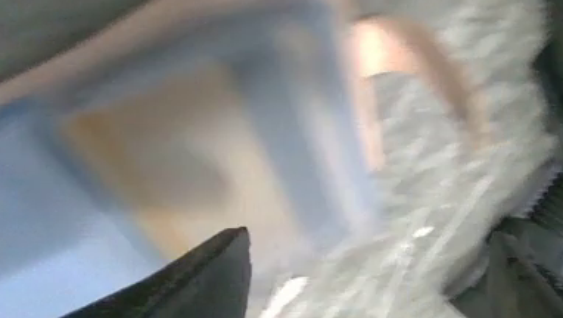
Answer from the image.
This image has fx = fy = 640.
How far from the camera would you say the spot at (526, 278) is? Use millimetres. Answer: around 103 mm
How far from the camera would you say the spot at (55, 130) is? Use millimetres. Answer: around 137 mm
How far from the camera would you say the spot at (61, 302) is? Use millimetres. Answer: around 168 mm
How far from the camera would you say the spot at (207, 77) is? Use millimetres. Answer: around 154 mm
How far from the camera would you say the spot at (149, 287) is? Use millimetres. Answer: around 110 mm
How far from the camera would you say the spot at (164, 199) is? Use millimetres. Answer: around 169 mm
